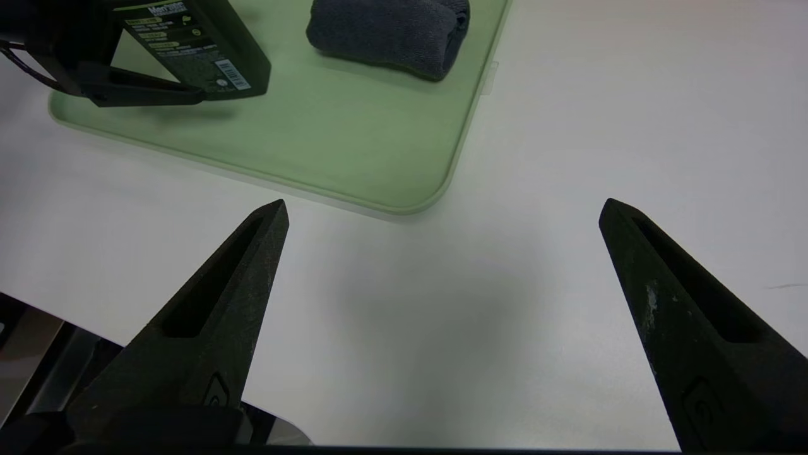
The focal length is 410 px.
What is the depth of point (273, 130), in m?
0.32
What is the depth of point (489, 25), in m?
0.32
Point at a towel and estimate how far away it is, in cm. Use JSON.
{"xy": [405, 33], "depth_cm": 27.7}
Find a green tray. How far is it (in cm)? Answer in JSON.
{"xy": [351, 131], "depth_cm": 30.8}
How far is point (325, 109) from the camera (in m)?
0.32
